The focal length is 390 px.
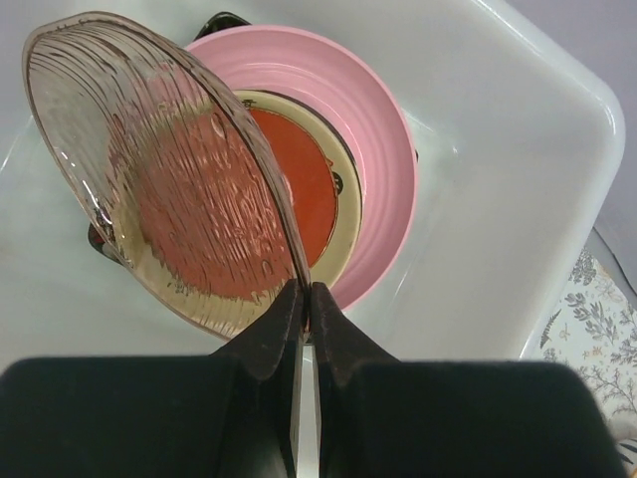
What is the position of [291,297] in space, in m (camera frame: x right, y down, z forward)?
(-0.006, 0.017, 0.123)

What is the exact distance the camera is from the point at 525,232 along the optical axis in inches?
11.01

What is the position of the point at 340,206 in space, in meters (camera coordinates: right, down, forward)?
(0.020, -0.024, 0.262)

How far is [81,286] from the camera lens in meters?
0.291

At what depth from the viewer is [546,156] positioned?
11.03 inches

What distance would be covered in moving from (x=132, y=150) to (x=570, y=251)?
26.9 cm

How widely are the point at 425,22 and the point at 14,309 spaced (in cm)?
34.4

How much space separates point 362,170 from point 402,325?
0.491 feet

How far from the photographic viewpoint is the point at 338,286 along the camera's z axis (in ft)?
0.930

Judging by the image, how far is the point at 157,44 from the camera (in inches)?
5.41

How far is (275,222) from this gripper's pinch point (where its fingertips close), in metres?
0.028

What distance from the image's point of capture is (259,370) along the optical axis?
6.8 centimetres

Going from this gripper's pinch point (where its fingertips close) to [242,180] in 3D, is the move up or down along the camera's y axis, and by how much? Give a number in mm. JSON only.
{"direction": "up", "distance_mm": 42}

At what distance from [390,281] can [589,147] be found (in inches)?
7.13

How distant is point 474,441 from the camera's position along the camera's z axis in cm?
3.0

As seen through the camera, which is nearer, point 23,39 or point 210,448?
point 210,448

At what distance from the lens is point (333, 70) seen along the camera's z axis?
250 mm

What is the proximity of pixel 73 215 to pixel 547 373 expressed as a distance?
312mm

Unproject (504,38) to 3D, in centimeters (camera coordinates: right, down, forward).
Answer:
(11.5, -12.1, 22.9)

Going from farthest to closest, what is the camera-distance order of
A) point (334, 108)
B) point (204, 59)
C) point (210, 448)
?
point (334, 108)
point (204, 59)
point (210, 448)

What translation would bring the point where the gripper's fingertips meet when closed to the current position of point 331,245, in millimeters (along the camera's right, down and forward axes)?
(16, -16, 113)

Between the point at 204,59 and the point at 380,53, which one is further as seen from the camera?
the point at 380,53

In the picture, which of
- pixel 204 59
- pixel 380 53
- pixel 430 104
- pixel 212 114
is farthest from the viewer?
pixel 430 104

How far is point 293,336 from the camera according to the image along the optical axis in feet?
0.317

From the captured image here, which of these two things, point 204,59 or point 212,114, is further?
point 204,59

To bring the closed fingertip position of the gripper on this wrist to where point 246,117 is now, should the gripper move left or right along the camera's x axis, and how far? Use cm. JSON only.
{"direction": "left", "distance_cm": 2.2}

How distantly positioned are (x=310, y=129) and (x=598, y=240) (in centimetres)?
38.7
